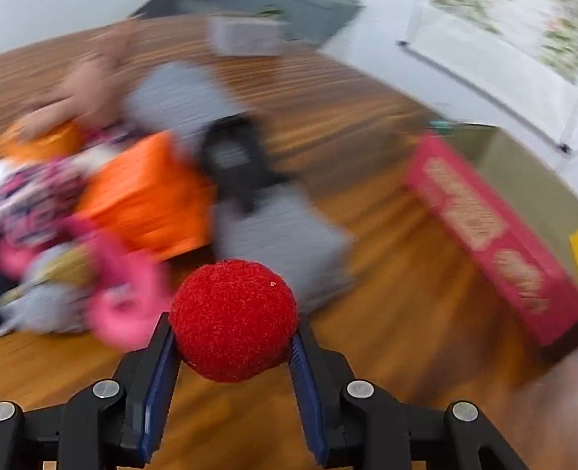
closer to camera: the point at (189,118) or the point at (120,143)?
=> the point at (189,118)
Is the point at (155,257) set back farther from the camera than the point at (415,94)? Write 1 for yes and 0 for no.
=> 0
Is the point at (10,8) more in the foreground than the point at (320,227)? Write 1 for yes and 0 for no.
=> 0
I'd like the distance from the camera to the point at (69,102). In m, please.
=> 0.208 metres
